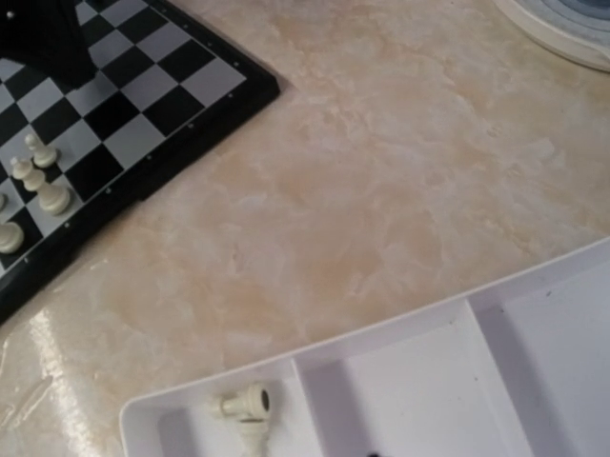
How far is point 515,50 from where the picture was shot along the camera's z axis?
1.010 feet

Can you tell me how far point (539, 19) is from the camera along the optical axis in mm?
287

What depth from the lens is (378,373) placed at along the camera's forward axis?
0.742 ft

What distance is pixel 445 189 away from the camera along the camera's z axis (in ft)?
0.877

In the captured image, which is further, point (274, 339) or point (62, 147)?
point (62, 147)

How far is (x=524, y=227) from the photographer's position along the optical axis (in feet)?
0.824

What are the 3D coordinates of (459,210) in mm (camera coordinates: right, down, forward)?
(88, -10, 260)

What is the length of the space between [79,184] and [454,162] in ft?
0.739

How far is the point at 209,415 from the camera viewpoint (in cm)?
22.7

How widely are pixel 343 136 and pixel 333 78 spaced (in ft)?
0.163

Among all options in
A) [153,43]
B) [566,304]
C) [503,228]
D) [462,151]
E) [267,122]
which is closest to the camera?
[566,304]

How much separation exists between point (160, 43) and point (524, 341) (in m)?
0.304

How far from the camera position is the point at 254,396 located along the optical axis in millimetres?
214

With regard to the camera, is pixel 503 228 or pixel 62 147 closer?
pixel 503 228

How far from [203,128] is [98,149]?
70 millimetres

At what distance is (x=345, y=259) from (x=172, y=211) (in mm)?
107

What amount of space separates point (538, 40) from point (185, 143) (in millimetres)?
243

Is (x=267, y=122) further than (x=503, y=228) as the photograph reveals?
Yes

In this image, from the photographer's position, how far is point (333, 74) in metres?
0.316

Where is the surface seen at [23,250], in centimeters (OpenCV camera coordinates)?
(-16.5, 1.3, 26.6)

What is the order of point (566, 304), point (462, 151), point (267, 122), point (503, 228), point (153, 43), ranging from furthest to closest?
1. point (153, 43)
2. point (267, 122)
3. point (462, 151)
4. point (503, 228)
5. point (566, 304)

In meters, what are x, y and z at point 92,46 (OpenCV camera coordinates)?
(-0.158, -0.140, 0.342)

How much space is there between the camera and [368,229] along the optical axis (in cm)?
26.3
